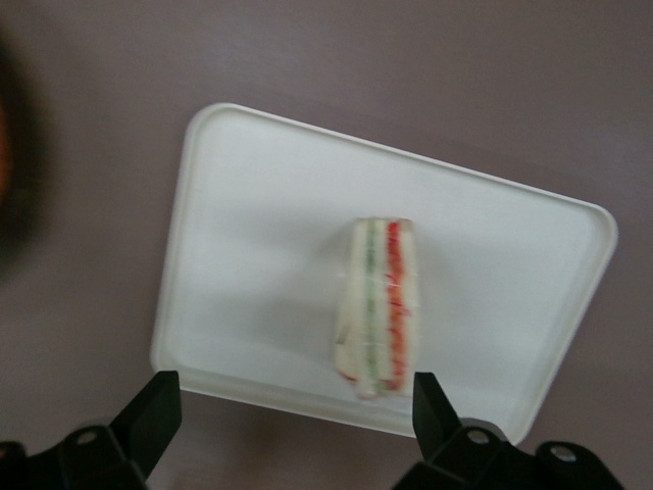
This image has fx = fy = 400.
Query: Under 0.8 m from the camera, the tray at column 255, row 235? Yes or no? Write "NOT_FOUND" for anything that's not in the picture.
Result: Yes.
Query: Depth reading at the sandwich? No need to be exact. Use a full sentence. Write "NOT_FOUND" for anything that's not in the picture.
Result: The z-distance from the camera to the sandwich is 0.30 m.
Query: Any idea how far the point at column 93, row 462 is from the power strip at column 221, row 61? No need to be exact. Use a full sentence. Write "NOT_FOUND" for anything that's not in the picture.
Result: NOT_FOUND
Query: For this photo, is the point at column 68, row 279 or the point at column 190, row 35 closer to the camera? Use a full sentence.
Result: The nearer to the camera, of the point at column 68, row 279 and the point at column 190, row 35, is the point at column 190, row 35.
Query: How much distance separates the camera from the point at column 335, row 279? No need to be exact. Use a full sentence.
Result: The z-distance from the camera to the point at column 335, row 279 is 0.36 m.
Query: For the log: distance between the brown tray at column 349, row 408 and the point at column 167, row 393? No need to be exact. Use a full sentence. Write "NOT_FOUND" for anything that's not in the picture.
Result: NOT_FOUND
